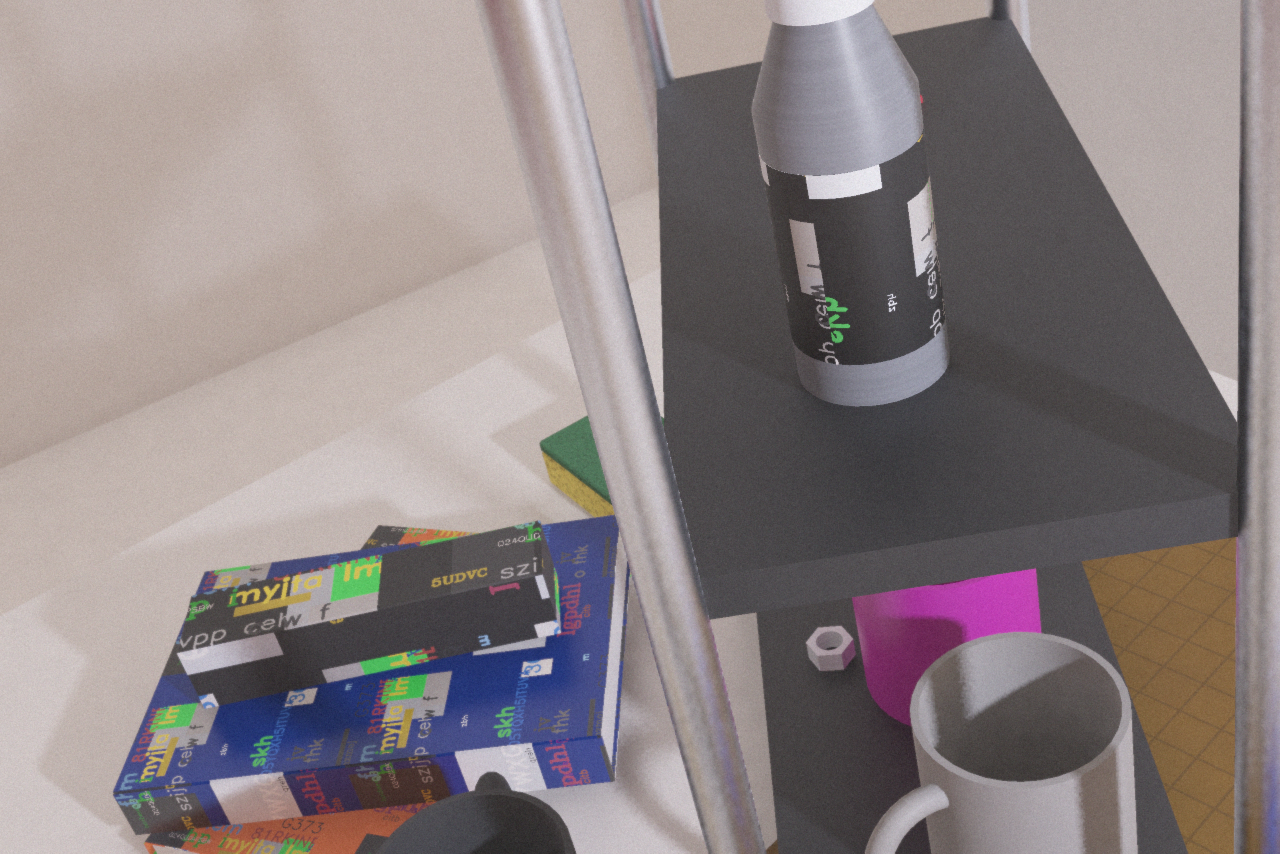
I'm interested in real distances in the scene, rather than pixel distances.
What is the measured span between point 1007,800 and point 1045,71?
0.800 m

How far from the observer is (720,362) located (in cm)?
51.0

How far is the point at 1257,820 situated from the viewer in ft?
1.531

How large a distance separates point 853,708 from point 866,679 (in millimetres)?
15

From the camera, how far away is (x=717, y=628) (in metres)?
0.800

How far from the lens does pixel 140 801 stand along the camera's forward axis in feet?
2.392

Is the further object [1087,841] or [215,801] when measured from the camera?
[215,801]

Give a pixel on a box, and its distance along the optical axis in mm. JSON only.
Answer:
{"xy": [371, 615], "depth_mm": 738}

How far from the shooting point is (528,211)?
3.068 meters

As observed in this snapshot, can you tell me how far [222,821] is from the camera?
73.4 cm

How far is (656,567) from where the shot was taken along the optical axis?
410 mm

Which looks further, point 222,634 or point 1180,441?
point 222,634

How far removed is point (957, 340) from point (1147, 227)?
0.770m

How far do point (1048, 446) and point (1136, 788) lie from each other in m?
0.265

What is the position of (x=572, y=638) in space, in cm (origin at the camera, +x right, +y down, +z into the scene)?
(-3.2, 10.1, 74.9)

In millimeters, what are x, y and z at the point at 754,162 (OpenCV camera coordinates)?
(46, -106, 627)

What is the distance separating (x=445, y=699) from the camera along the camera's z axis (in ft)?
2.402

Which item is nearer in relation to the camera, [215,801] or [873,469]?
[873,469]
